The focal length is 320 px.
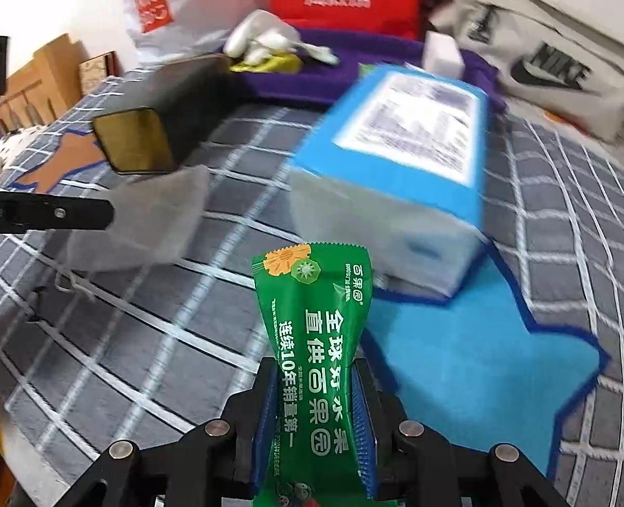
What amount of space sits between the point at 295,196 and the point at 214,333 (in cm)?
7.7

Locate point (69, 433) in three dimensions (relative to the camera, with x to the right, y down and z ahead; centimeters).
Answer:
(-12.8, 8.9, 11.0)

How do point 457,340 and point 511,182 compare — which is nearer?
point 457,340

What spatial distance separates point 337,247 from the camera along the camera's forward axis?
0.467ft

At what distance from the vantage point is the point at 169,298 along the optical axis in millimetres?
161

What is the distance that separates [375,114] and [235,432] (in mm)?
160

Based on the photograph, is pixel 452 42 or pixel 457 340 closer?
pixel 457 340

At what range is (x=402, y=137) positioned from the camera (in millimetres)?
146

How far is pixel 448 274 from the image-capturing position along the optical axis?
14.3cm

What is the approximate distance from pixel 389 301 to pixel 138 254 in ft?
0.50

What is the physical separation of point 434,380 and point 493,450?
0.07 meters

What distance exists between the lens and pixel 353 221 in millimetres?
146

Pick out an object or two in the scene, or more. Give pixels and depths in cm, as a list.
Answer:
- green snack packet (316, 379): 10.9 cm
- checked bedspread (152, 348): 14.4 cm

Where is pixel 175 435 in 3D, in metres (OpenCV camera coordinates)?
(-0.062, 0.080, 0.117)

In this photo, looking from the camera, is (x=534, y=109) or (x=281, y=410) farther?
(x=534, y=109)

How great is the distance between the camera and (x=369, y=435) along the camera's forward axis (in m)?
0.08

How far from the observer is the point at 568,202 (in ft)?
0.59

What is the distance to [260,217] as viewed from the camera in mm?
195
